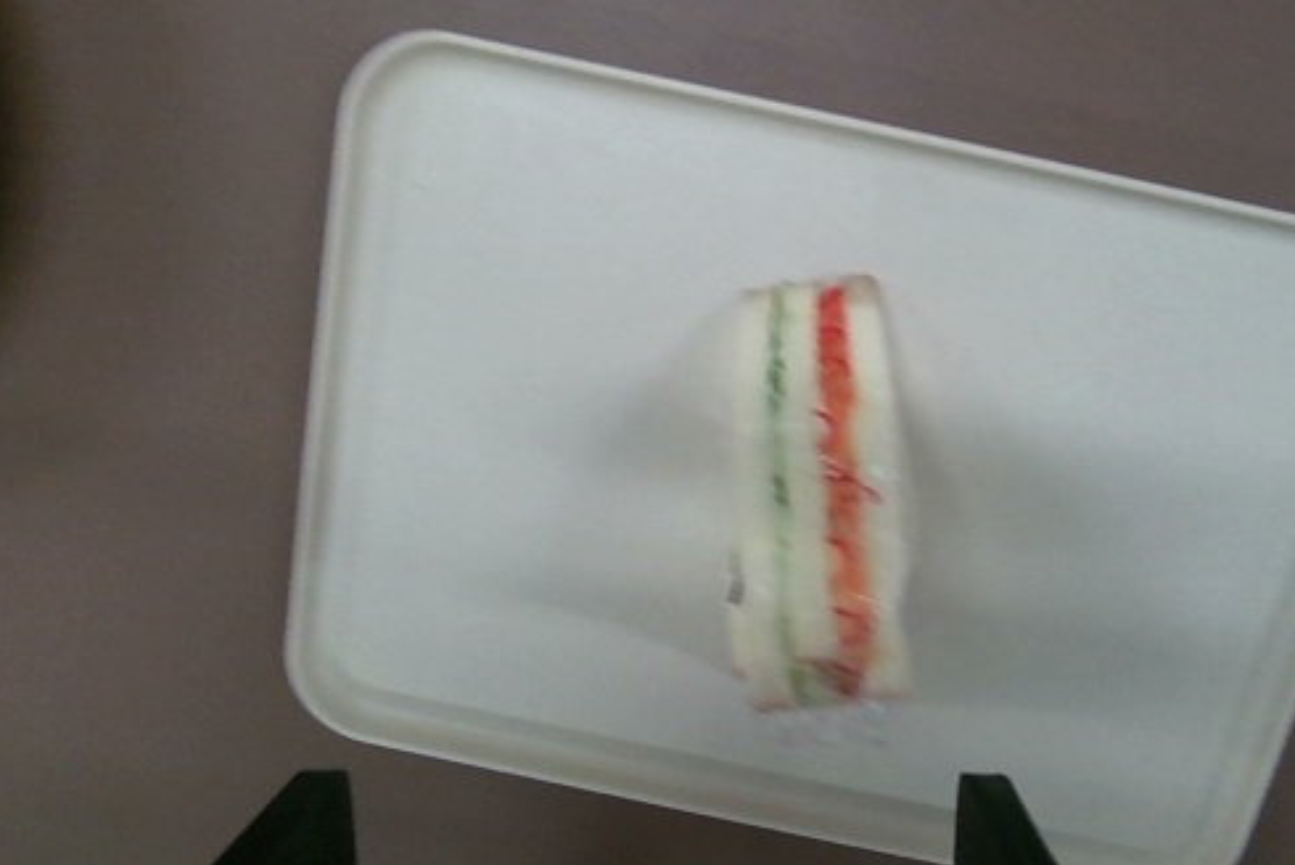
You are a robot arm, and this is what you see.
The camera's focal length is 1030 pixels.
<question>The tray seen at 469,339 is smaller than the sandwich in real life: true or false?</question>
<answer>false</answer>
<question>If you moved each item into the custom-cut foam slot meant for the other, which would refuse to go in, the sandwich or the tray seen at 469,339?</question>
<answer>the tray</answer>
